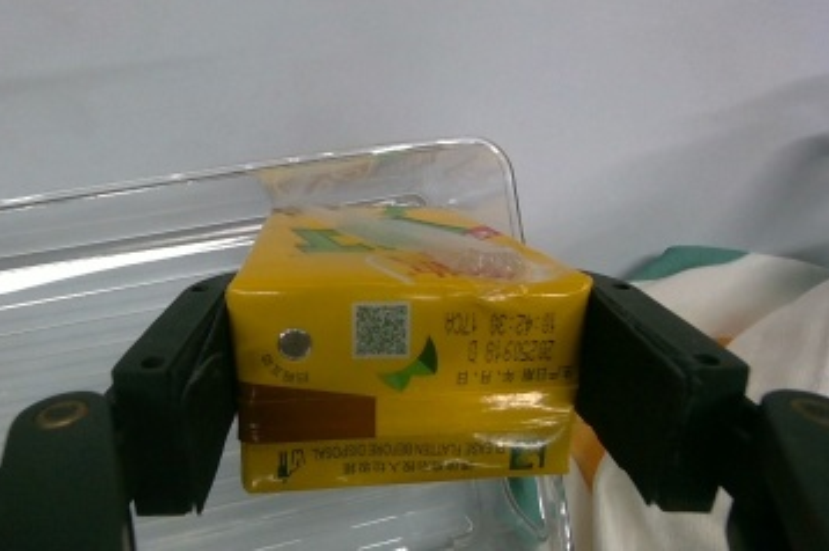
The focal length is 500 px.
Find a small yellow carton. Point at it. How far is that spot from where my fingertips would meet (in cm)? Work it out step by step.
Where the fingertips would meet: at (399, 307), depth ≈ 11.4 cm
Small yellow carton: at (406, 318), depth ≈ 8.1 cm
Forward = object depth - fingertip depth = 8.1 - 11.4 = -3.3 cm
Right of the fingertips ≈ -0.2 cm
Down from the fingertips ≈ 0.0 cm
Total distance = √(forward² + right² + down²) = √((-3.3)² + (-0.2)² + 0.0²) = 3.3 cm
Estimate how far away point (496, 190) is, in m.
0.217
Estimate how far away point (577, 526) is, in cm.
18.0
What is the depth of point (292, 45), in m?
0.203
